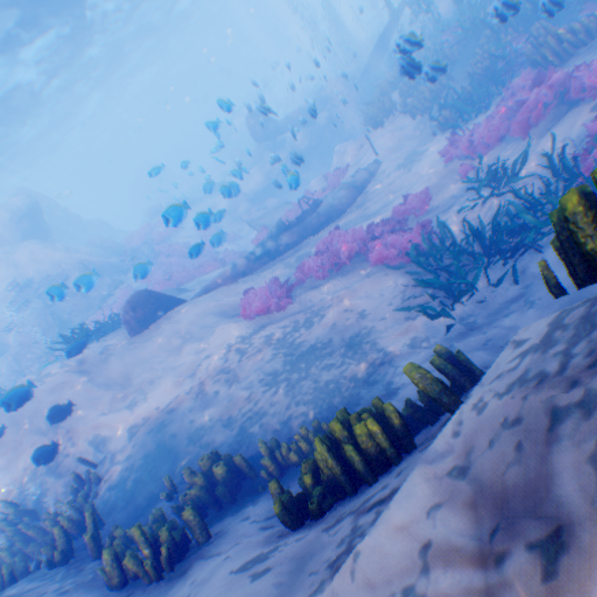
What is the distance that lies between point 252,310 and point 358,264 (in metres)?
2.92

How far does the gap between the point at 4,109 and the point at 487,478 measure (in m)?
36.7

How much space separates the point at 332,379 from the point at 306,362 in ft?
2.97

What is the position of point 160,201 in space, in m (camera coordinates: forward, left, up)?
(43.14, 12.73, 8.75)

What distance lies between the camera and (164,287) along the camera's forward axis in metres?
17.9

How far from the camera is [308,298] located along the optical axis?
35.5ft

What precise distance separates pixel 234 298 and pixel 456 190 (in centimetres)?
657

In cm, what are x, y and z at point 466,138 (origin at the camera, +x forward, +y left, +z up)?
(1216, -460, 426)

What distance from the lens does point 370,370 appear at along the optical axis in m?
7.65

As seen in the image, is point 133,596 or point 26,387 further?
point 26,387

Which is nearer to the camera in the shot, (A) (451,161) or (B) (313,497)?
(B) (313,497)

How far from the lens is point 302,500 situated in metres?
4.34

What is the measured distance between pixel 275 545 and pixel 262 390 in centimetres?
506

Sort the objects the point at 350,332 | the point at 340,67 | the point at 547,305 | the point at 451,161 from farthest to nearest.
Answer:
the point at 340,67 > the point at 451,161 > the point at 350,332 > the point at 547,305

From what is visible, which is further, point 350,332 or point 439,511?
point 350,332

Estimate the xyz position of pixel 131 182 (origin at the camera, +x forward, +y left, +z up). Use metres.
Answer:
(67.84, 24.00, 16.38)

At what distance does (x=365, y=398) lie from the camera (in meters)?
7.12

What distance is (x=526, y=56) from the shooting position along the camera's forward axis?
12.7 meters

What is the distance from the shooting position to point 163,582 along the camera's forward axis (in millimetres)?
4664

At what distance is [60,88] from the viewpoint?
36.0 meters

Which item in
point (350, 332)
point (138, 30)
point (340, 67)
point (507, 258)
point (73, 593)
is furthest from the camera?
point (138, 30)

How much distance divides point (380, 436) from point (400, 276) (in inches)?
246

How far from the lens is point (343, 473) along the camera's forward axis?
399 cm
